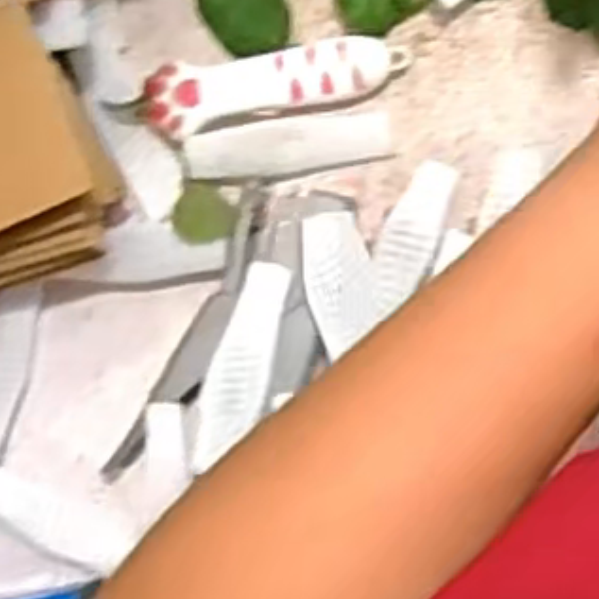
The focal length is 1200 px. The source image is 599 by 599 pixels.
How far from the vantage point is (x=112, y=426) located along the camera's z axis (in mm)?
564

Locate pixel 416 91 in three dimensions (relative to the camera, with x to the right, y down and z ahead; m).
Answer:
(0.052, -0.091, 0.519)

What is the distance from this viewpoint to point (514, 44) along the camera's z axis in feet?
1.669

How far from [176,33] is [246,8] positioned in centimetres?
4.5

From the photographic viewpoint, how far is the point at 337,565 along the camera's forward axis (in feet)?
0.982

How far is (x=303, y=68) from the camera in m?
0.516

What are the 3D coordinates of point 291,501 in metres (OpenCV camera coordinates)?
(-0.002, 0.051, 0.311)

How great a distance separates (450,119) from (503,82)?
0.028 meters

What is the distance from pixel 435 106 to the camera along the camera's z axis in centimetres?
51.8

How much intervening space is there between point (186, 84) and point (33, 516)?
208mm

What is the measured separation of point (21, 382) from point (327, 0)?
223 mm

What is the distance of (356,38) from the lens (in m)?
0.514

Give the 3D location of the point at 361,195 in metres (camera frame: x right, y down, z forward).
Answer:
(0.027, -0.046, 0.522)

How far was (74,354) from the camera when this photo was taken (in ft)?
1.845

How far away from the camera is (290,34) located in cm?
52.7

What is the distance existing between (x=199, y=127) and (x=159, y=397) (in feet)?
0.391

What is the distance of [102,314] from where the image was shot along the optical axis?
55.6cm
